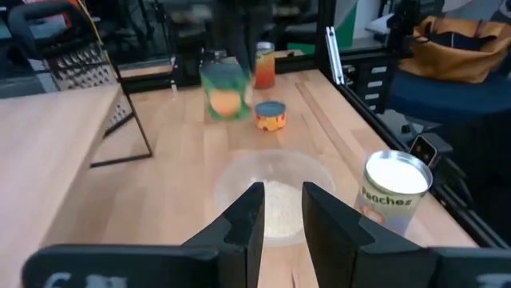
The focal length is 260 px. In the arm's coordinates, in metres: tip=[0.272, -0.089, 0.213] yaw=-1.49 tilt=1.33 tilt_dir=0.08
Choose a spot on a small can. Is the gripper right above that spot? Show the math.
Small can: pixel (271, 116)
Spot straight below the gripper: below the image
Error right in the image ≈ 0.012 m
Error up in the image ≈ 0.368 m
Image right, in the arm's axes = (cos(yaw), sin(yaw)) = (cos(-1.49), sin(-1.49)) = (0.081, -0.997)
Image up, in the arm's axes = (-sin(yaw), cos(yaw)) = (0.997, 0.081)
Move = error right · image right + error up · image up = 0.012 · (0.081, -0.997) + 0.368 · (0.997, 0.081) = (0.368, 0.018) m
Goal = tip + move = (0.272, -0.089) + (0.368, 0.018) = (0.640, -0.071) m
Distance to move = √(0.368² + 0.018²) = 0.368 m
Lined up (within 0.02 m)? 0.368 ≥ 0.02, so no
